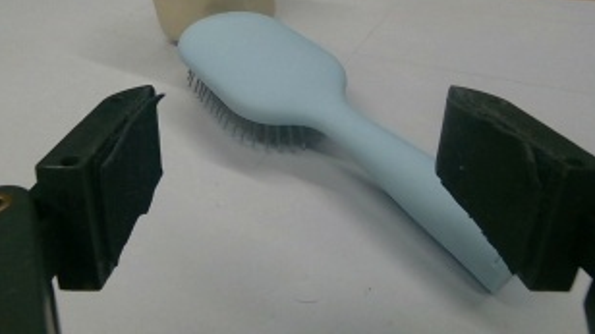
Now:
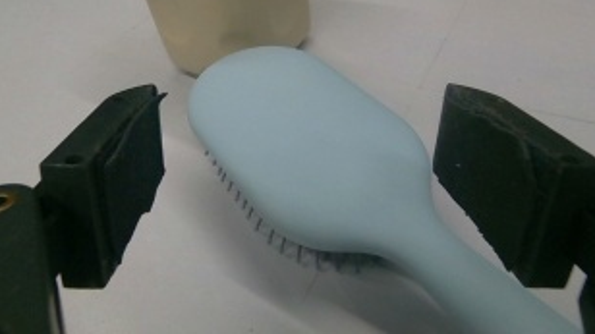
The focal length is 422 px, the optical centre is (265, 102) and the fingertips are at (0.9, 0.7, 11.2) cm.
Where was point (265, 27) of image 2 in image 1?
[239, 3]
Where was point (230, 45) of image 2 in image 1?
[212, 11]
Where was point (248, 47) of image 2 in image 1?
[225, 11]
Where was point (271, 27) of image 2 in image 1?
[244, 3]
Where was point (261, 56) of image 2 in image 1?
[236, 17]
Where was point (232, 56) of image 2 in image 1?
[213, 17]
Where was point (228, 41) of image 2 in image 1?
[211, 9]
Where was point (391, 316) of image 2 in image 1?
[320, 175]
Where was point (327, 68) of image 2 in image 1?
[285, 27]
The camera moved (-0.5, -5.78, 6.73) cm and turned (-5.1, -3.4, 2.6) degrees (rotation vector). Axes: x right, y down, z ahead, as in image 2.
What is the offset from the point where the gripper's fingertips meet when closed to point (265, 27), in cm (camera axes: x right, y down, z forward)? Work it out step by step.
In image 1: (239, 3)
Lens distortion: small
Corrected for the turn = (239, 3) rotated by (5.1, 3.4, -2.6) degrees = (258, -37)
Shift in y = -37 − 27 = -64 px
Pixels from centre = -37 − 102 = -139 px
Depth = (focal length × move down − pixels from centre × move ahead) / shift = (422 × (-5.78) − (-139) × 6.73) / (-64) = (-2439.16 − (-935.47)) / (-64) = -1503.69 / (-64) = 23.5 cm
Right of the camera = (x − centre x) × depth / focal length = (265 − 265) × 23.5 / 422 = 0.0 cm
Down from the camera = (y − centre y) × depth / focal length = (27 − 102) × 23.5 / 422 = -4.2 cm
From the fingertips = (right, down, depth) − fingertips = (0.0, -4.2, 23.5) − (0.9, 0.7, 11.2) = (-0.9, -4.9, 12.3) cm
Is that point where the fingertips would close? no
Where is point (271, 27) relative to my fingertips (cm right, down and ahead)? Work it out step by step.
In image 1: (244, 3)
Lens distortion: small
Corrected for the turn = (244, 3) rotated by (5.1, 3.4, -2.6) degrees = (263, -37)
Shift in y = -37 − 27 = -64 px
Pixels from centre = -37 − 102 = -139 px
Depth = (focal length × move down − pixels from centre × move ahead) / shift = (422 × (-5.78) − (-139) × 6.73) / (-64) = (-2439.16 − (-935.47)) / (-64) = -1503.69 / (-64) = 23.5 cm
Right of the camera = (x − centre x) × depth / focal length = (271 − 265) × 23.5 / 422 = 0.3 cm
Down from the camera = (y − centre y) × depth / focal length = (27 − 102) × 23.5 / 422 = -4.2 cm
From the fingertips = (right, down, depth) − fingertips = (0.3, -4.2, 23.5) − (0.9, 0.7, 11.2) = (-0.6, -4.9, 12.3) cm
Is that point where the fingertips would close? no
